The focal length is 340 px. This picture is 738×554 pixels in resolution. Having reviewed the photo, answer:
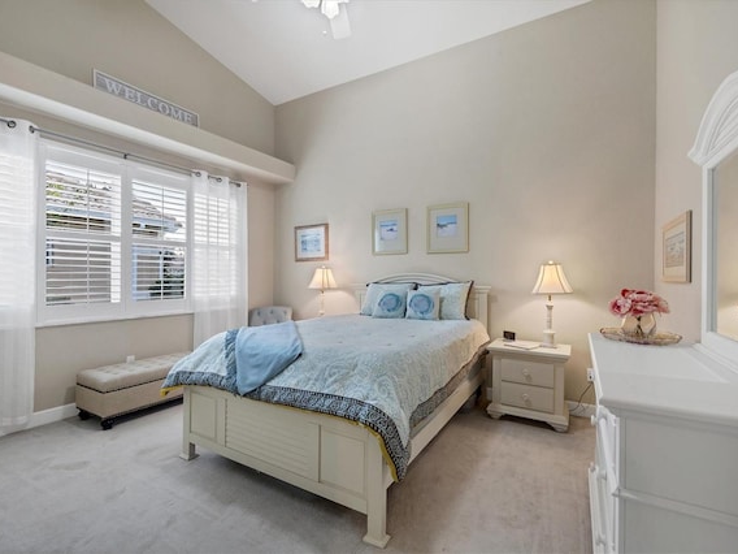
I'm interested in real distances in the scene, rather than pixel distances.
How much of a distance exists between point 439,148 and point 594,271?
1.92m

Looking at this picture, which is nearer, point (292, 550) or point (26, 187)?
point (292, 550)

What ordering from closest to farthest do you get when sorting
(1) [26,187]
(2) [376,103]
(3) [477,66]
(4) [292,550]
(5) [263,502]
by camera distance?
(4) [292,550]
(5) [263,502]
(1) [26,187]
(3) [477,66]
(2) [376,103]

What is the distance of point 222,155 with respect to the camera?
12.7 ft

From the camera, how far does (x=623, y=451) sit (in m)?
0.79

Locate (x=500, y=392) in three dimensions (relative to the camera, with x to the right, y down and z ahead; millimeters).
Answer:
(1127, 975, 2841)

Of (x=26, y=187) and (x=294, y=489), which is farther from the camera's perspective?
(x=26, y=187)

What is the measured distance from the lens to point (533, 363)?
270 centimetres

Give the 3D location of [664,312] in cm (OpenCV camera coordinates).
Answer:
(135, 16, 149)

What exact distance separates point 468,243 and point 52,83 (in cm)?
365

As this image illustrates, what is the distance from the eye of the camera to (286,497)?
1900 millimetres

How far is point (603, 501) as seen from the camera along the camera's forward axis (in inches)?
48.1

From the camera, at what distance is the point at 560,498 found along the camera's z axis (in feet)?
5.92

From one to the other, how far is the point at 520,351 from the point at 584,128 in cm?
202

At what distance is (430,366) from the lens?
79.5 inches

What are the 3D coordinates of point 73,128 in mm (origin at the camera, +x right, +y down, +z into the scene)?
(-2559, -1295, 3129)

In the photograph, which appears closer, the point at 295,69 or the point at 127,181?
the point at 127,181

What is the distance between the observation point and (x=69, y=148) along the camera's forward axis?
122 inches

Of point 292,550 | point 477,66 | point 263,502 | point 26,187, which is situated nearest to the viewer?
point 292,550

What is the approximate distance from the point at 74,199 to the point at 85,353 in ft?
4.48

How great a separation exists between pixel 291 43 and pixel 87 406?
3.96 meters

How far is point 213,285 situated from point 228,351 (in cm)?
231

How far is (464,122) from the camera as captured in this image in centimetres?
346
